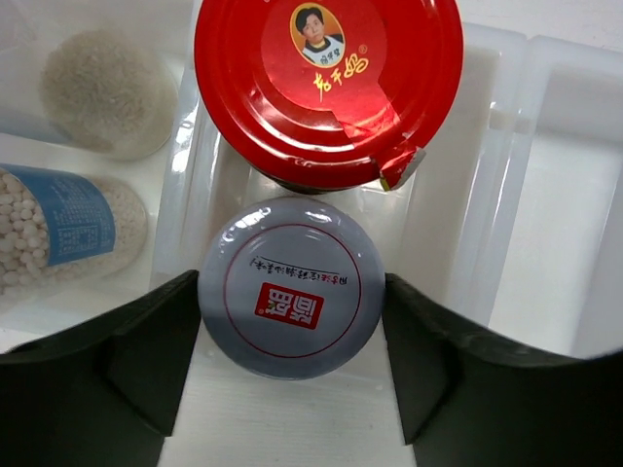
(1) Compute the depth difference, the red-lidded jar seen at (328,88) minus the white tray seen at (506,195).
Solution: -6.1 centimeters
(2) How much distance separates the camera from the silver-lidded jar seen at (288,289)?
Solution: 13.4 centimeters
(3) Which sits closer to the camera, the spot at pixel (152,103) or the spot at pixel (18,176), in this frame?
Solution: The spot at pixel (18,176)
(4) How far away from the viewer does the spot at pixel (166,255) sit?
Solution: 15.4 centimeters
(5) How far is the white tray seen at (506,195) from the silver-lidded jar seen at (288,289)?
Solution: 9.5 centimeters
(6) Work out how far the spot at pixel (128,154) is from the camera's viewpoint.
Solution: 21.0 centimeters
